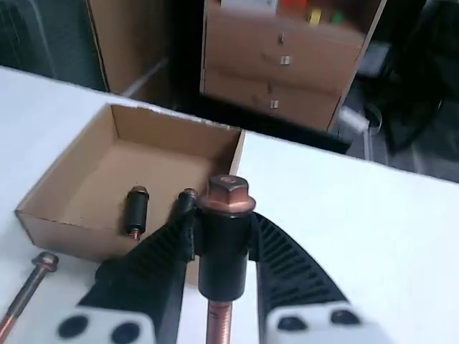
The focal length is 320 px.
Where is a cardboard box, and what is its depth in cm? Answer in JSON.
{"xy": [130, 147], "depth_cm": 36.9}
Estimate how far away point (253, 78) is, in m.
1.138
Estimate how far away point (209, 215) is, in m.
0.120
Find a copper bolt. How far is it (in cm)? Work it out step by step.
Location: (219, 312)
Opposite edges: (207, 322), (230, 323)
Apparent size = √((230 − 207)² + (323 − 322)²) = 23 px
True size ≈ 1.0 cm
Depth = focal length × true size / apparent size = 320 × 1.0 / 23 = 13.9 cm
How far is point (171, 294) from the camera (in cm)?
8.7
